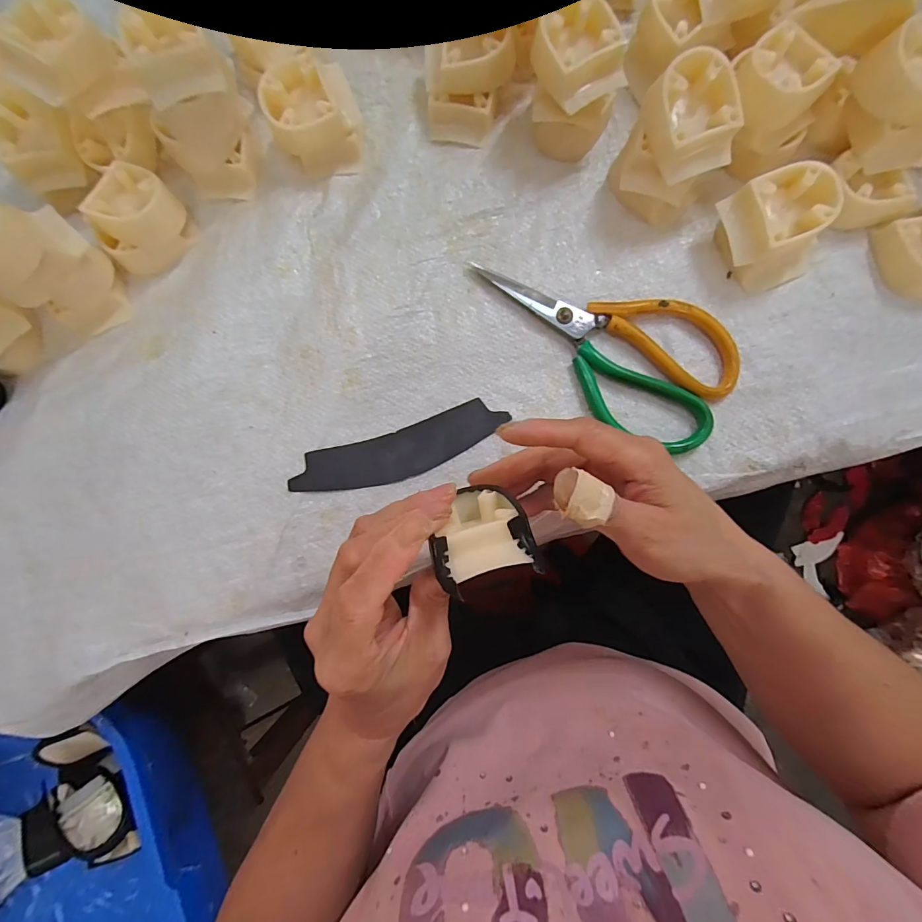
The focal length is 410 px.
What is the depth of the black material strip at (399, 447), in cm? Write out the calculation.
Opposite edges: (288, 488), (511, 416)
Actual size ~ 16.4 cm
Size in the image = sqrt((511 - 288)**2 + (488 - 416)**2) = 234 px
Distance = focal length * actual size / size in the image = 410 * 16.4 / 234 = 28.7 cm
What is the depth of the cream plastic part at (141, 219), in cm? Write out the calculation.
Opposite edges: (98, 181), (178, 261)
Actual size ~ 8.0 cm
Size in the image = sqrt((178 - 98)**2 + (261 - 181)**2) = 113 px
Distance = focal length * actual size / size in the image = 410 * 8.0 / 113 = 29.0 cm
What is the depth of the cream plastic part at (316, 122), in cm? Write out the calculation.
Opposite edges: (310, 55), (310, 174)
Actual size ~ 8.5 cm
Size in the image = 174 - 55 = 119 px
Distance = focal length * actual size / size in the image = 410 * 8.5 / 119 = 29.3 cm
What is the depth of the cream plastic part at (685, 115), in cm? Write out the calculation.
Opposite edges: (679, 55), (721, 167)
Actual size ~ 7.5 cm
Size in the image = sqrt((721 - 679)**2 + (167 - 55)**2) = 120 px
Distance = focal length * actual size / size in the image = 410 * 7.5 / 120 = 25.6 cm
